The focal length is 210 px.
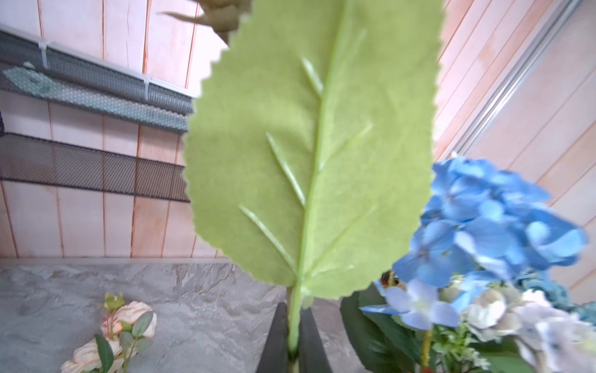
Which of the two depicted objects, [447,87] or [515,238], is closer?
[515,238]

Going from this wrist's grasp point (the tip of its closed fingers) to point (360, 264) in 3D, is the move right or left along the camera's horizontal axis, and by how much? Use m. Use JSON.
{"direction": "right", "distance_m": 0.025}

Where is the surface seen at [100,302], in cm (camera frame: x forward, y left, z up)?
(40.3, 37.1, -19.8)

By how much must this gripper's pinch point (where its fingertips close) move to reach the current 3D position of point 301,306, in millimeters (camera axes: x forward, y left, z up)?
(-15, -5, 10)

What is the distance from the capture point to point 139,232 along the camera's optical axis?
0.49 m

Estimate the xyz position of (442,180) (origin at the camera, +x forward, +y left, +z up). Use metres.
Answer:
(0.159, -0.115, 0.009)

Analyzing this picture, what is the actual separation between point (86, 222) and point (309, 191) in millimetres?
581

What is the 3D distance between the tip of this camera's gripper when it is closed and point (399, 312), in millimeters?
119

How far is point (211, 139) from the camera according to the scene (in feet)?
0.20

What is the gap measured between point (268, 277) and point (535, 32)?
96.3 cm

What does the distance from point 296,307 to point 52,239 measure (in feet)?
2.01

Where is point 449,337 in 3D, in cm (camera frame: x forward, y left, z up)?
(22.0, -16.6, -14.3)

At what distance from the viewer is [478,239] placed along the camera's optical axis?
0.14 metres

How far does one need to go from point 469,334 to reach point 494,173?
0.16 m

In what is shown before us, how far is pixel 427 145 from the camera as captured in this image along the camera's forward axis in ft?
0.20

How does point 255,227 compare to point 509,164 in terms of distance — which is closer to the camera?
point 255,227

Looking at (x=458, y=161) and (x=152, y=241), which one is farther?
(x=152, y=241)

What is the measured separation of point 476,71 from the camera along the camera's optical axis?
1.965 feet

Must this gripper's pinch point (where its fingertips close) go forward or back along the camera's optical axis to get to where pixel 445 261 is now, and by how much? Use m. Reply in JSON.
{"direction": "forward", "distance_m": 0.054}

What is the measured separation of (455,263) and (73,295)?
1.976ft

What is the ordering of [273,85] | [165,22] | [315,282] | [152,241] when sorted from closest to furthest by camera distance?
[273,85] < [315,282] < [165,22] < [152,241]

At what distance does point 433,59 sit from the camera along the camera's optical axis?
0.05m

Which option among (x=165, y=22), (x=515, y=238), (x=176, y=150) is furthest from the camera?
(x=176, y=150)

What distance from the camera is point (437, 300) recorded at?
0.15 metres

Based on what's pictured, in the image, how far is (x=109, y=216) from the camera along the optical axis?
0.45 metres

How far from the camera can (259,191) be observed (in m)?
0.07

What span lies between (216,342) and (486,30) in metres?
0.95
